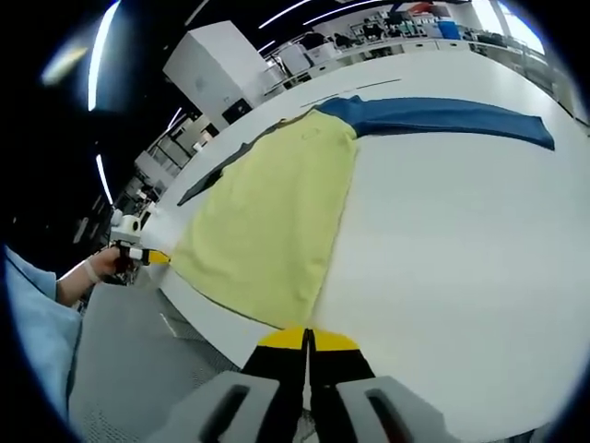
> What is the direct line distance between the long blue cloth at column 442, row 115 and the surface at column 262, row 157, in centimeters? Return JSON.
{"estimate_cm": 31.0}
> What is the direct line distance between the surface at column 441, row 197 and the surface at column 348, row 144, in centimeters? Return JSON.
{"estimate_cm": 13.3}
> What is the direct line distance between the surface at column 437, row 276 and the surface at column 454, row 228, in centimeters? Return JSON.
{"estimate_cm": 3.7}
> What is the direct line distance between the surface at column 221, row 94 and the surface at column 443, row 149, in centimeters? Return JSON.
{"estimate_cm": 309.2}
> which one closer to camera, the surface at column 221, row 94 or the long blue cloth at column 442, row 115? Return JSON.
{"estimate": "long blue cloth at column 442, row 115"}
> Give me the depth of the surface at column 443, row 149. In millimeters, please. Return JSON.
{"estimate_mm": 141}
